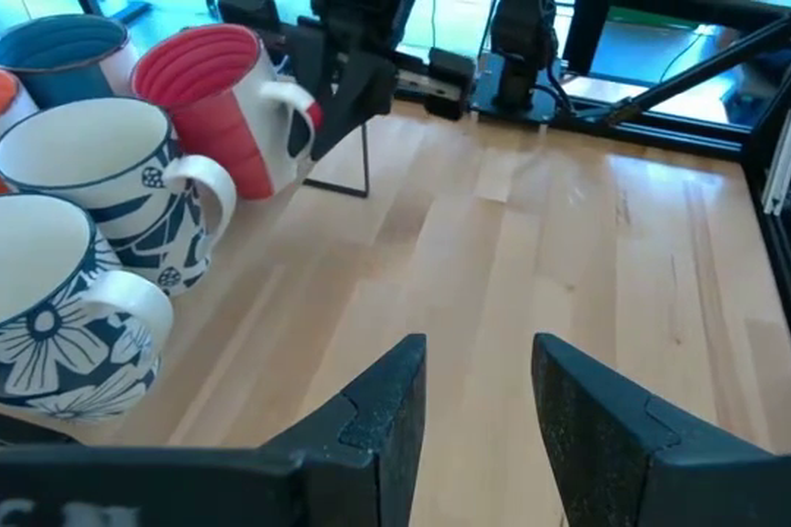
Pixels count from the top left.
If you crop this photo from the top edge downward, is the patterned mug at [66, 321] the last of the two to be cut away, compared with the red mug at [205, 73]?
yes
To centre the patterned mug at [66, 321] in a zoomed-in view, which direction should the image itself be dragged, left or right?
right
Suppose the wrist-camera picture is spun 180 degrees. Of the patterned mug at [66, 321] or the dark blue mug at [93, 70], which ends up closer to the image's top?
the patterned mug
If a sonar at the camera pinged, whose echo would come back last, the dark blue mug at [93, 70] or the patterned mug at [66, 321]?
the dark blue mug
If someone looks at a mirrored copy of this photo, which side, right or left, should they search for the dark blue mug at [93, 70]?
right
